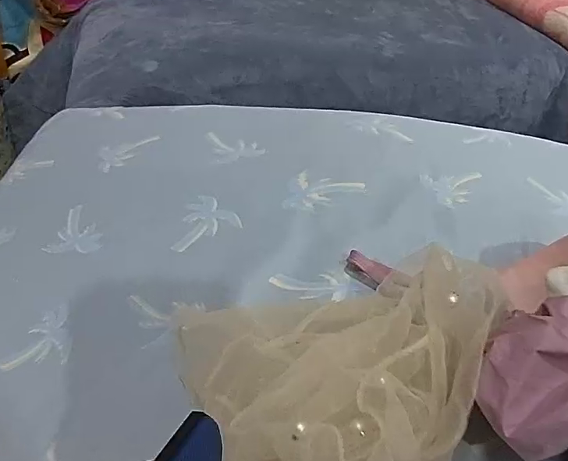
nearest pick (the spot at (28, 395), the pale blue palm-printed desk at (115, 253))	the spot at (28, 395)
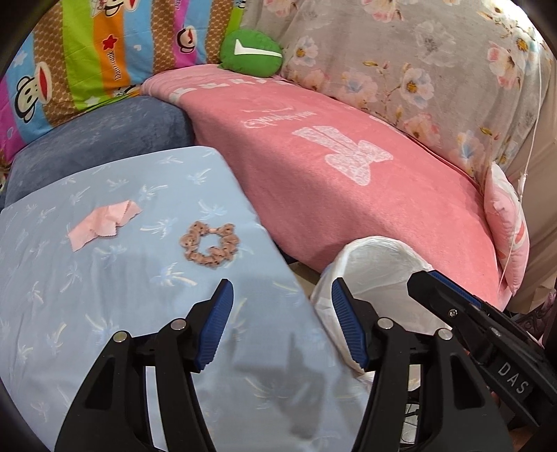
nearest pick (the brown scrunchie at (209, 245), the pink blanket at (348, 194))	the brown scrunchie
